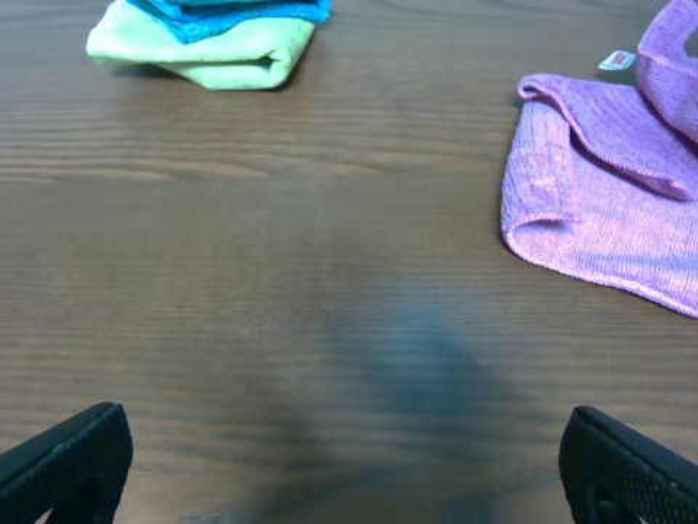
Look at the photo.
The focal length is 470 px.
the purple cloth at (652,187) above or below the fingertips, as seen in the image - Above.
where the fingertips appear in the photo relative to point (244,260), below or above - Below.
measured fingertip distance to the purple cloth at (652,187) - 28.3 centimetres.
